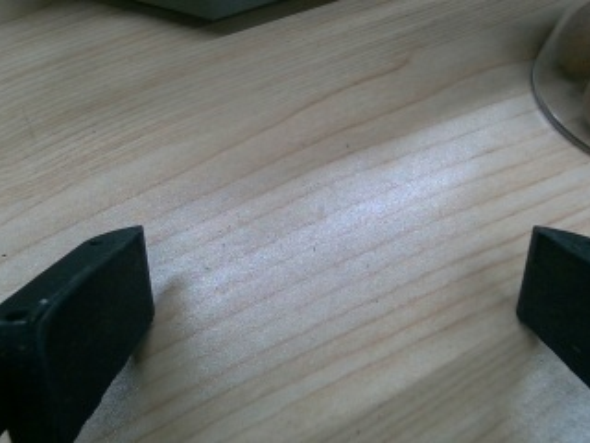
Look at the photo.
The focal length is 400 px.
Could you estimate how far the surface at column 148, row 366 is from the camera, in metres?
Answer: 0.094m
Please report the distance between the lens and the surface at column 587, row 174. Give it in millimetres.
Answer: 117mm
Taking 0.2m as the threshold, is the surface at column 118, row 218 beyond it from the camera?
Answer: no
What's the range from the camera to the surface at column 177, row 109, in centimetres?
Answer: 12.8cm
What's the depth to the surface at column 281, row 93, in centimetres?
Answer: 13.1cm
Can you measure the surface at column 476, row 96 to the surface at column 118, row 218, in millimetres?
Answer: 117mm
